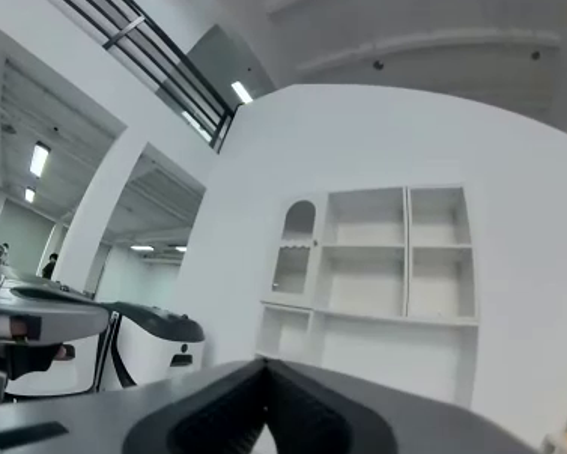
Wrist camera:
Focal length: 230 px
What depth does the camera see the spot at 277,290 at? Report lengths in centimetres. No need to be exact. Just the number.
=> 111
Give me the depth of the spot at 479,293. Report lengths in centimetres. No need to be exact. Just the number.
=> 71
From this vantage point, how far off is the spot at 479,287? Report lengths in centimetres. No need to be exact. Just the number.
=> 72
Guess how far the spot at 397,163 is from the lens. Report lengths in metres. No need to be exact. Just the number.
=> 1.39
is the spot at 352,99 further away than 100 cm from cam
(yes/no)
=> Yes.
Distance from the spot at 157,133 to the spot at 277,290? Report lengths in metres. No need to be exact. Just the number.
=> 1.78
